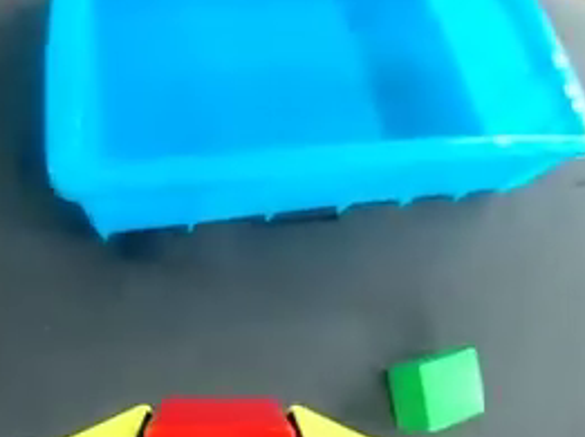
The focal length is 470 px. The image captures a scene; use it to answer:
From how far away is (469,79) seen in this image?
10.19 inches

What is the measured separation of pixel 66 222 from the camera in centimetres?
18.8

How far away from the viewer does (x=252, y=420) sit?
3.65 inches

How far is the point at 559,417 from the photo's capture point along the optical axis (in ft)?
0.716

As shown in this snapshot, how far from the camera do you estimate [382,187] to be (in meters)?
0.195

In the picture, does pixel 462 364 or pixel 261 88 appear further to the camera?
pixel 261 88

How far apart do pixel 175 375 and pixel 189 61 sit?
148mm

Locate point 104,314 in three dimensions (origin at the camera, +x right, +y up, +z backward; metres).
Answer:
(-0.077, -0.040, -0.180)

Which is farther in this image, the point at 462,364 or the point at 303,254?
the point at 303,254

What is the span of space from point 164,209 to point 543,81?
19.1 cm

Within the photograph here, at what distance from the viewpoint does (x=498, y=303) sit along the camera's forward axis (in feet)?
0.747

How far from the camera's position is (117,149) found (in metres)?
0.201

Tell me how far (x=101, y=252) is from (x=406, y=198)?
0.460 ft

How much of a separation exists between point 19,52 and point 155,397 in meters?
0.187

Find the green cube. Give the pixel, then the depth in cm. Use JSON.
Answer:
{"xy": [438, 388], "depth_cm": 17.5}

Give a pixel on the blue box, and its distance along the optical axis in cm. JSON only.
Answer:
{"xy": [299, 57], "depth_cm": 23.9}

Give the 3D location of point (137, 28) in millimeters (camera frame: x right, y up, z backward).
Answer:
(-76, 99, -218)

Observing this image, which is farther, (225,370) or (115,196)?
(225,370)

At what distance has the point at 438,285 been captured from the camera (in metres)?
0.221
